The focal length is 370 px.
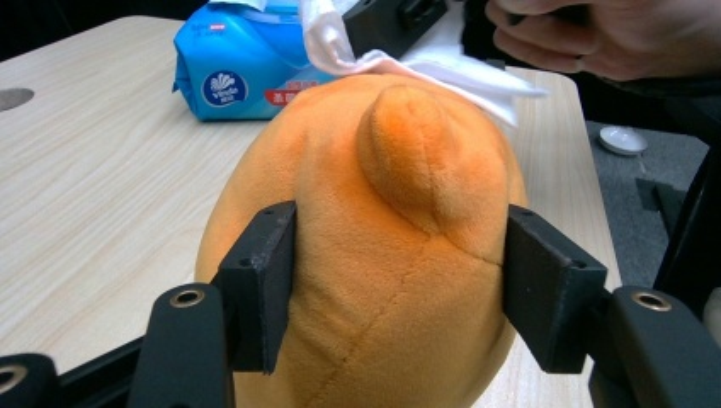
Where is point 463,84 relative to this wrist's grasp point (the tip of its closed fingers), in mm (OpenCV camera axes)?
(29, -53, 25)

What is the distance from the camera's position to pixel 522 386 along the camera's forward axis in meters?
0.16

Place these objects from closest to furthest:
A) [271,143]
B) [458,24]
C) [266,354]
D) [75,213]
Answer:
[266,354] < [271,143] < [458,24] < [75,213]

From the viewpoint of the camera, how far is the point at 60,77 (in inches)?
14.83

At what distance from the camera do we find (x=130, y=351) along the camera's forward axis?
0.06 metres

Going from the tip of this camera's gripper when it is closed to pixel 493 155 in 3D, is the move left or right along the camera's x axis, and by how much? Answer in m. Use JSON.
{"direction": "right", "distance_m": 0.022}

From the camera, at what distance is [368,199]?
82mm

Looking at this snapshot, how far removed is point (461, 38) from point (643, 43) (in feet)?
0.31

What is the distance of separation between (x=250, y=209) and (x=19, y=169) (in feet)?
0.92

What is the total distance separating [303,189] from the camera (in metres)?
0.09

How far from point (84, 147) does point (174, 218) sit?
0.409 ft

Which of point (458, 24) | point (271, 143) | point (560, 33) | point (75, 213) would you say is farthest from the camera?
point (75, 213)

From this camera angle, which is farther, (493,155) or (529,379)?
(529,379)

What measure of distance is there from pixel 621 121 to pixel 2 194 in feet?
5.44

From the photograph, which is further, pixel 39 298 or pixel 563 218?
pixel 563 218

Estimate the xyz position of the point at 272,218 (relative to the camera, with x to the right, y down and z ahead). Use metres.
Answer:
(-0.019, 0.003, 0.082)

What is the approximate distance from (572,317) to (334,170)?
0.06 meters

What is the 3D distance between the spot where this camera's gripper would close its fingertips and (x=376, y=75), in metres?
0.05

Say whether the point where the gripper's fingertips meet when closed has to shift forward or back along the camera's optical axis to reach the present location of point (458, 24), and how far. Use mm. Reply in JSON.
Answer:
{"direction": "forward", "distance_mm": 32}

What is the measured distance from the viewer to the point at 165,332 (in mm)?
55

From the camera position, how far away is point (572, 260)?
2.67 inches

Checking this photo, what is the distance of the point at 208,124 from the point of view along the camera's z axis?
0.31 metres

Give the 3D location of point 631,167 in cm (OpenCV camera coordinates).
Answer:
(97.8, -13.3, 132.0)

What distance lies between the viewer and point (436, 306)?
0.08 meters

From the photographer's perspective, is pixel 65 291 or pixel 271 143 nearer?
pixel 271 143

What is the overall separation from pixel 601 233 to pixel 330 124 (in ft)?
0.71

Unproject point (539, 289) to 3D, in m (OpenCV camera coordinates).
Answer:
(0.036, 0.017, 0.074)
